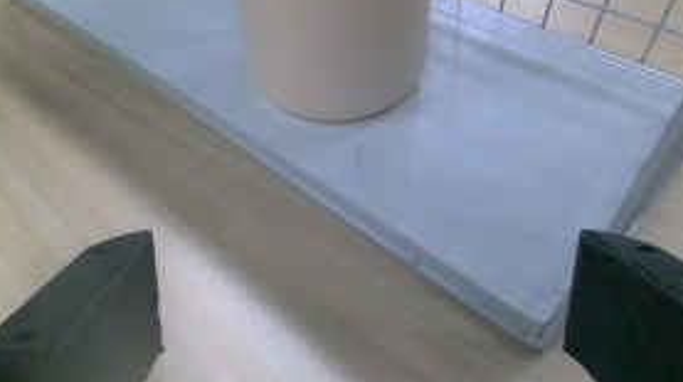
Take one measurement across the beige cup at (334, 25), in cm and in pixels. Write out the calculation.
True size ~ 7.7 cm
Endpoints: (242, 25), (427, 25)
Apparent size = 427 - 242 = 185 px
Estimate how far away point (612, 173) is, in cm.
21.4
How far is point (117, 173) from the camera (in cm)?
25.3
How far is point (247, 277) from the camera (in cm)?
21.2
